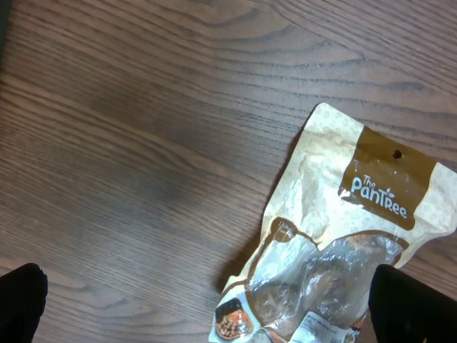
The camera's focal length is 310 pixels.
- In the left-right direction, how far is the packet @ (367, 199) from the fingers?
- Right: 133 mm
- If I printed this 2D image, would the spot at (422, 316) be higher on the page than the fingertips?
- No
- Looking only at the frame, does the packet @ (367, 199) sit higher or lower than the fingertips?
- Higher
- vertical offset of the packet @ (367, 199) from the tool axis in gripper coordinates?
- Down: 56 mm
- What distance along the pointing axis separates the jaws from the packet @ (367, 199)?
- Approx. 142 mm
